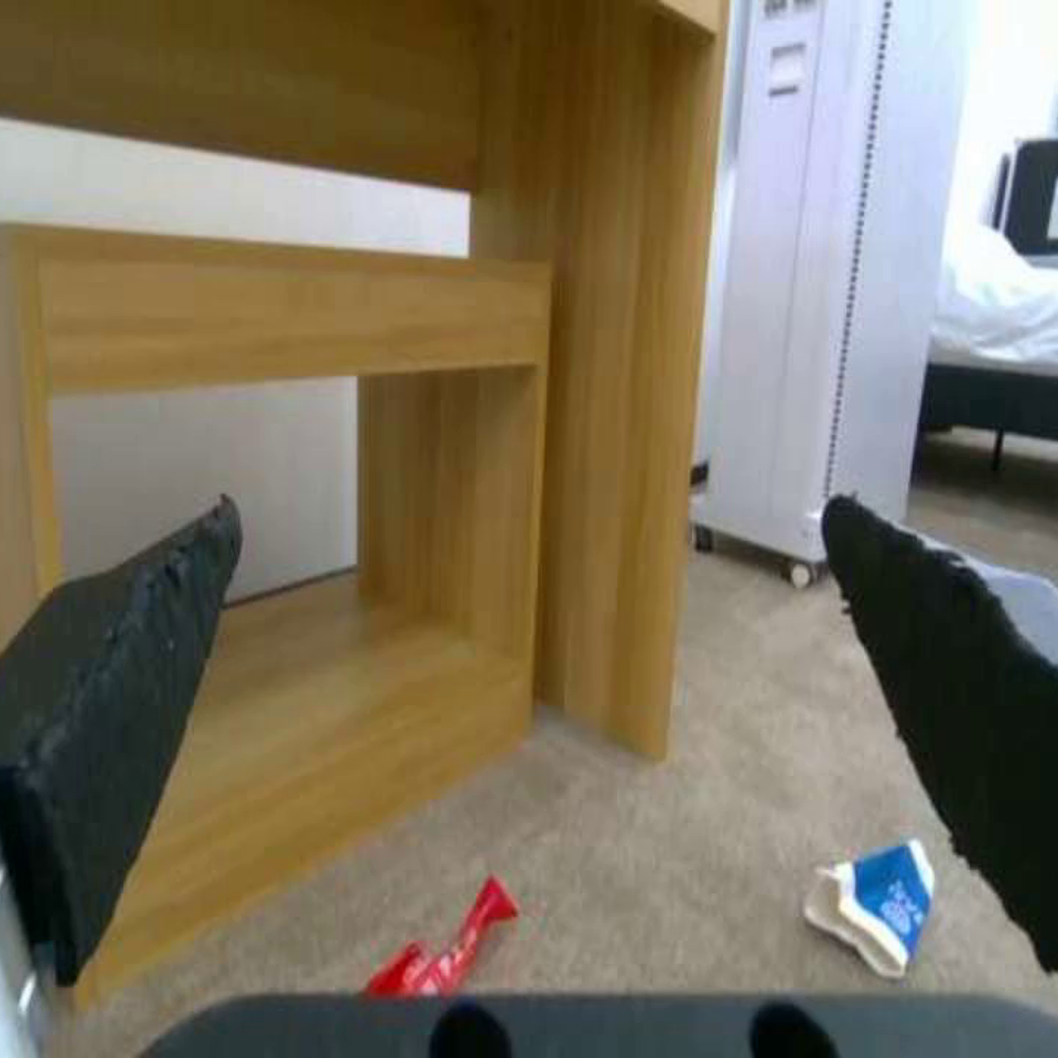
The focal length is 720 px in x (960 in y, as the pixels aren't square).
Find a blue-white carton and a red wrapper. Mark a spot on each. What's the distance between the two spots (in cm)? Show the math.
Blue-white carton: at (873, 902), depth: about 69.3 cm
Red wrapper: at (445, 963), depth: about 61.0 cm
Gap across the image: about 41.5 cm
Depth gap = 69.3 - 61.0 = 8.3 cm
Straight-line distance = sqrt(gap across the image^2 + depth gap^2) = sqrt(41.5^2 + 8.3^2) = 42.3 cm
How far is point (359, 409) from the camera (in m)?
1.124
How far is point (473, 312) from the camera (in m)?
0.793
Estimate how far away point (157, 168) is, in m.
1.004
